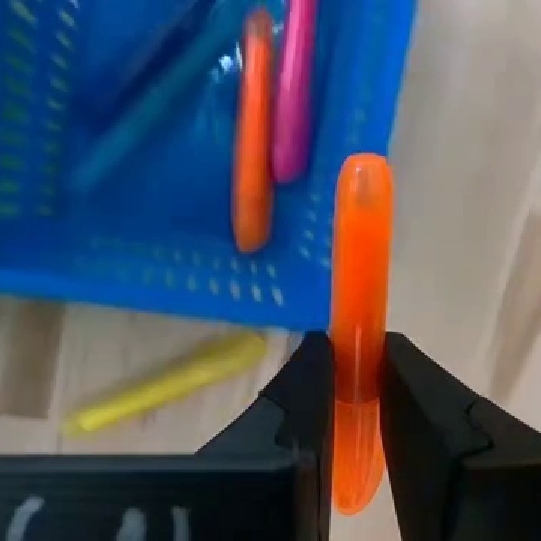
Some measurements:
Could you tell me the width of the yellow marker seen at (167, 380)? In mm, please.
around 15 millimeters
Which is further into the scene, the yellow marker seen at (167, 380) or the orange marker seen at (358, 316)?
the yellow marker
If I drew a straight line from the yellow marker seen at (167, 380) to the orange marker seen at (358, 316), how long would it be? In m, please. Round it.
around 0.12 meters
